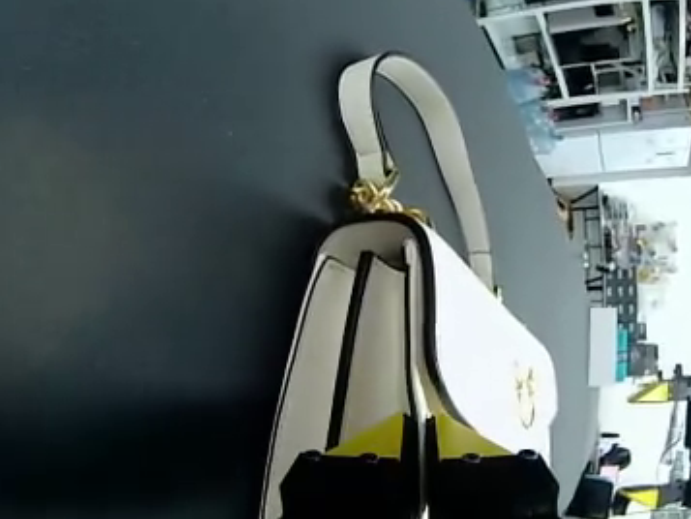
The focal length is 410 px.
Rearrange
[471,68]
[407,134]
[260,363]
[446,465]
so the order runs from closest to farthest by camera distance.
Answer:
[446,465] → [260,363] → [407,134] → [471,68]

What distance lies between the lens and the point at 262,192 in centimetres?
13.5

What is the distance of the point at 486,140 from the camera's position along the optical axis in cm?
34.0

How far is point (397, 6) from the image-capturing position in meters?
0.219

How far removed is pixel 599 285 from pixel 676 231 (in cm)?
149.2

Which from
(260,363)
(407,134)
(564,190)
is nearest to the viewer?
(260,363)

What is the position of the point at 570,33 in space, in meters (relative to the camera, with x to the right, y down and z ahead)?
(1.902, -2.068, 2.860)

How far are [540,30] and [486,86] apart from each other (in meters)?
3.547

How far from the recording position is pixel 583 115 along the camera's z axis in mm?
3876

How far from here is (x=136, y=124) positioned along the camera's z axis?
97 mm

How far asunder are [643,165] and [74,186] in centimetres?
568.9

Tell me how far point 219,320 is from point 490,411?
0.323 ft

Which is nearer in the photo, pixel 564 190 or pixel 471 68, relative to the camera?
pixel 471 68

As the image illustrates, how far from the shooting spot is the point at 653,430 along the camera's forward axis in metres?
3.785

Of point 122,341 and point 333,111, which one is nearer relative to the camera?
point 122,341

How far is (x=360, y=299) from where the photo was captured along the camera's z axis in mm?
128

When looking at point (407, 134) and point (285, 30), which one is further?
point (407, 134)

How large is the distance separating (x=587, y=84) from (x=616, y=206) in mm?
2148

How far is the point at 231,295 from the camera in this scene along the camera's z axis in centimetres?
12.2

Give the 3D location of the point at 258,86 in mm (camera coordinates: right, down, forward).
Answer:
(-32, -60, 133)

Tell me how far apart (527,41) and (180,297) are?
4.139 meters

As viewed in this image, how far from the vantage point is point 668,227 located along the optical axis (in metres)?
4.384

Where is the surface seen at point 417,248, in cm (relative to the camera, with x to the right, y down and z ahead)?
(2.2, -0.3, 12.6)
